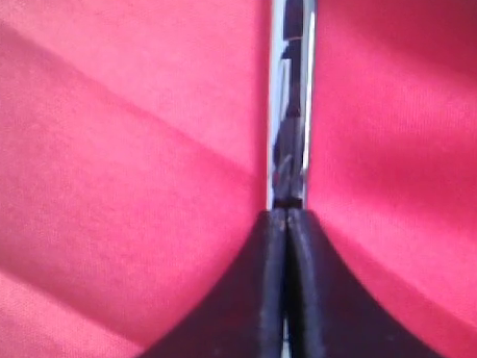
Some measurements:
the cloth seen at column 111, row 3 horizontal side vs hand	Left
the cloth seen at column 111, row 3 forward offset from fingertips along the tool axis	0.8 in
